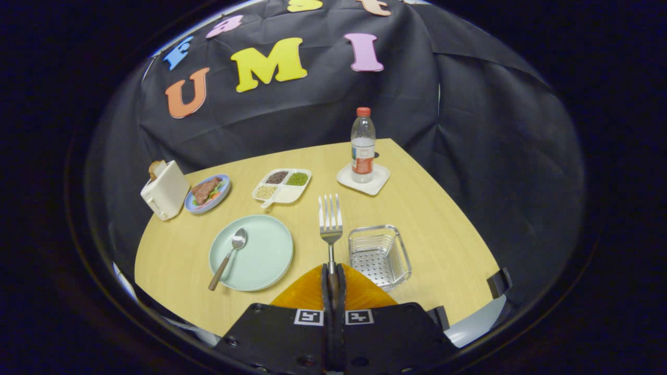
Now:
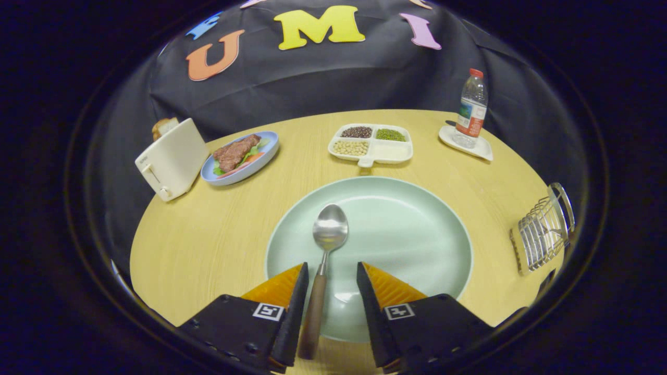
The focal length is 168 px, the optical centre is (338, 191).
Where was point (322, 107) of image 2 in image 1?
[273, 144]
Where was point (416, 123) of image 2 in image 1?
[331, 162]
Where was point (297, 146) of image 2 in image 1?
[243, 185]
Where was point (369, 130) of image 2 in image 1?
[285, 175]
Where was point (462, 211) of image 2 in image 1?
[312, 238]
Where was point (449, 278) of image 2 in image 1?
[279, 274]
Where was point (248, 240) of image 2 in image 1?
[207, 244]
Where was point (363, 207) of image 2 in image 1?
[255, 231]
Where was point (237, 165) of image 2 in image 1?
[205, 200]
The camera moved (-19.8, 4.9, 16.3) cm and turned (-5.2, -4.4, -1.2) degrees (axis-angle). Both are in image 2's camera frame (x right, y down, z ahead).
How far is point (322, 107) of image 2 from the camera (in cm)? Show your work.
In image 1: (273, 144)
Lens distortion: too large to triangulate
Depth ≈ 60.4 cm
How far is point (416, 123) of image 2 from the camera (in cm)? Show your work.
In image 1: (331, 162)
Lens distortion: too large to triangulate
Depth ≈ 42.4 cm
